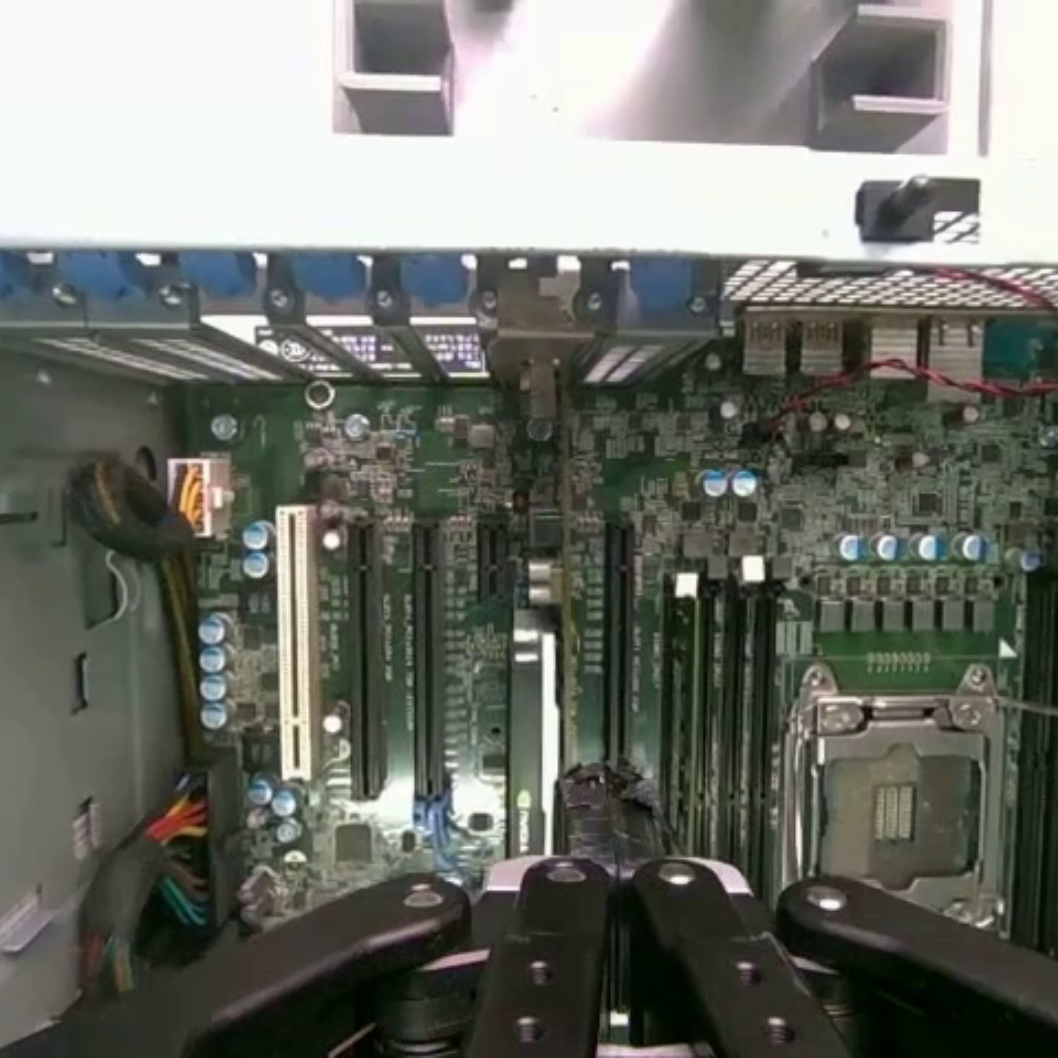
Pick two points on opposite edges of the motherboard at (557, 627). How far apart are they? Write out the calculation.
Physical span: about 27.2 cm
Opposite edges: (201, 623), (1026, 633)
Span in the image = sqrt((1026 - 201)^2 + (633 - 623)^2) = 825 px
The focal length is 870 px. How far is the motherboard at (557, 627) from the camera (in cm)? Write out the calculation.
Distance = focal length * physical span / span in the image = 870 * 27.2 / 825 = 28.7 cm
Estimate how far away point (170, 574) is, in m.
0.265
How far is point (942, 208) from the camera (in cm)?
13.3
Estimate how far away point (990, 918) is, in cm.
29.8
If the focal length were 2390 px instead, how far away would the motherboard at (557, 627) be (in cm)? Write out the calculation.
Distance = focal length * physical span / span in the image = 2390 * 27.2 / 825 = 78.8 cm
